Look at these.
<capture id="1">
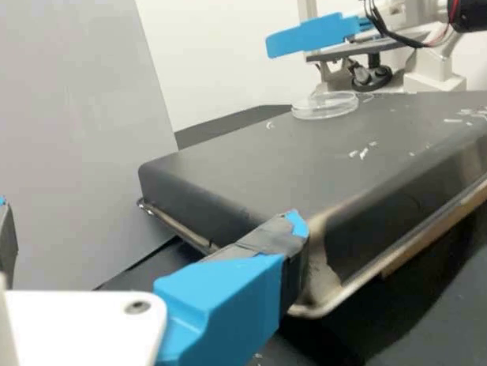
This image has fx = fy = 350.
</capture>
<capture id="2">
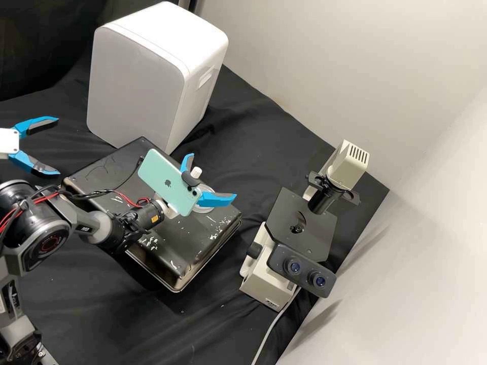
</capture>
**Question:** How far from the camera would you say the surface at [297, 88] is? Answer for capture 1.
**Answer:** Around 46.3in.

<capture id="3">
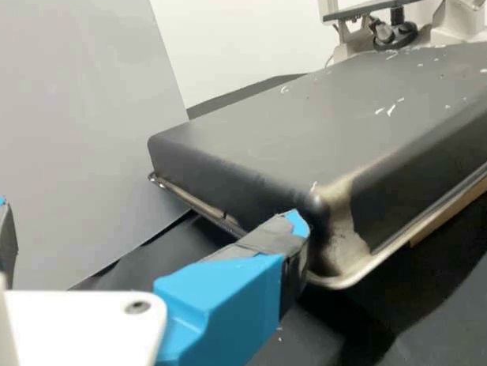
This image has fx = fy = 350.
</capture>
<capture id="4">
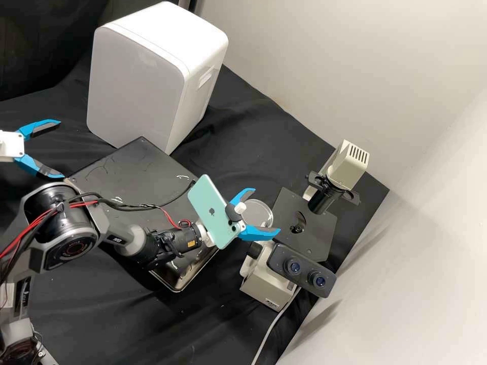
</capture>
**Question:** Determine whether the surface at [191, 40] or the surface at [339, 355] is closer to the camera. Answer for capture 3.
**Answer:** The surface at [339, 355].

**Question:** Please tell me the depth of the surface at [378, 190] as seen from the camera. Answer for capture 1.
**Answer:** Around 8.5in.

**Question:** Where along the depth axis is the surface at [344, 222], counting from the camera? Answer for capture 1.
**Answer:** Around 7.7in.

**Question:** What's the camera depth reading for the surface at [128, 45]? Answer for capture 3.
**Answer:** Around 14.7in.

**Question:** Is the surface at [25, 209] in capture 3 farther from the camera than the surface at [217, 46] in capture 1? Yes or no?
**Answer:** No.

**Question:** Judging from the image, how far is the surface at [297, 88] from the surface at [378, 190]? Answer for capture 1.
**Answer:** Around 40.1in.

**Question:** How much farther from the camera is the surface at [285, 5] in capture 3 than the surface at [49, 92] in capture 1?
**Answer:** 30.4in.

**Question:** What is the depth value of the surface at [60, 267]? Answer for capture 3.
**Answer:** Around 13.9in.

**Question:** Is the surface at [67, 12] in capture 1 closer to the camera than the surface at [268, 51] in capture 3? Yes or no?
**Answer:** Yes.

